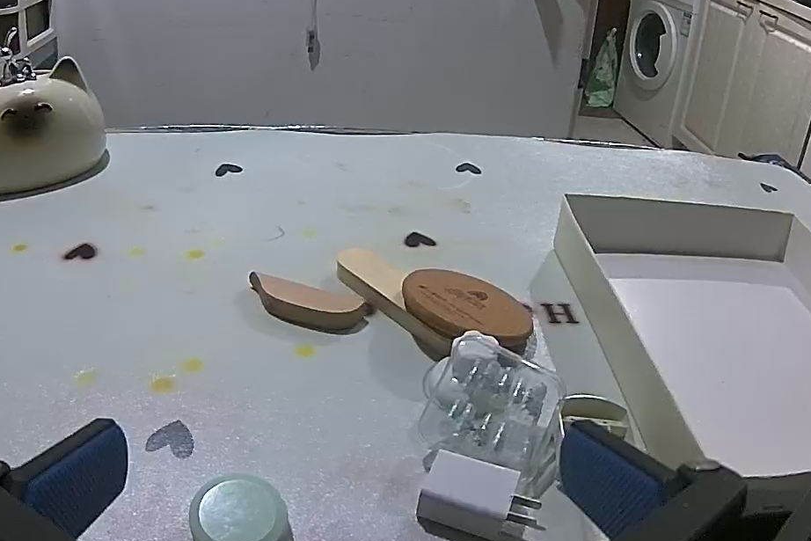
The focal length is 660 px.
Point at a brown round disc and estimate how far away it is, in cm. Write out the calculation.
Location: (455, 303)
Opposite edges: (402, 289), (531, 326)
Apparent span = √((531 - 402)² + (326 - 289)²) = 134 px
Physical span ≈ 9.6 cm
Distance from the camera = focal length · physical span / apparent span = 660 · 9.6 / 134 = 47.3 cm
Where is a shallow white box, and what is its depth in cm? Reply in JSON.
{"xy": [748, 351], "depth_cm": 44.7}
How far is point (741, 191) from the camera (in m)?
0.710
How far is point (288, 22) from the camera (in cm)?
127.3
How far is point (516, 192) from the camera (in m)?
0.660
